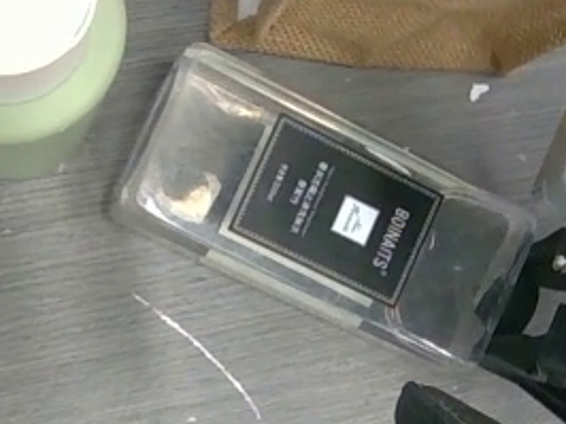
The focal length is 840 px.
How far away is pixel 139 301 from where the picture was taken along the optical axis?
353 millimetres

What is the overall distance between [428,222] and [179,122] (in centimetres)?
10.6

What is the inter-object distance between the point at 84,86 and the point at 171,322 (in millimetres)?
155

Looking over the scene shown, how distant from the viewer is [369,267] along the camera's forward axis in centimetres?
33.6

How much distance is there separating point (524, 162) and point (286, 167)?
137 millimetres

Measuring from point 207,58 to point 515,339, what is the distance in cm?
16.4

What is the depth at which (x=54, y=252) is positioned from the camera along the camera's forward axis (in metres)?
0.343

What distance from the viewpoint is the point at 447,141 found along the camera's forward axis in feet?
1.311

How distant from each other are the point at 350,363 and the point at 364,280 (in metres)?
0.061

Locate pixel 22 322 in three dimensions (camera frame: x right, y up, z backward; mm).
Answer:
(-109, -46, -338)

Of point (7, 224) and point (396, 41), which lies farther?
point (396, 41)

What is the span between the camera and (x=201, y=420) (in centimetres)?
35.9

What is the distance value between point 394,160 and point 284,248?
56 millimetres

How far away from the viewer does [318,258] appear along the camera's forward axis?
0.330 metres

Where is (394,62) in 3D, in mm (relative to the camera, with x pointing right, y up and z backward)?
(48, 64, -384)

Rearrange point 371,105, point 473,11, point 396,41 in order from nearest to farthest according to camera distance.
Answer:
point 473,11
point 396,41
point 371,105

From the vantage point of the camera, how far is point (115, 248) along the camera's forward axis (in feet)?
1.153

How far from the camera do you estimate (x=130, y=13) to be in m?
0.357

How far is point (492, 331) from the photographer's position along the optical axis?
35.3 centimetres

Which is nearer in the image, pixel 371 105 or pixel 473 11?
pixel 473 11

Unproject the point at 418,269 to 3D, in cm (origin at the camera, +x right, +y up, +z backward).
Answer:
(5.3, -2.3, -34.2)

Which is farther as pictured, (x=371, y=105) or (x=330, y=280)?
(x=371, y=105)

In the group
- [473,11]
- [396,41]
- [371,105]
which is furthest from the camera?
[371,105]
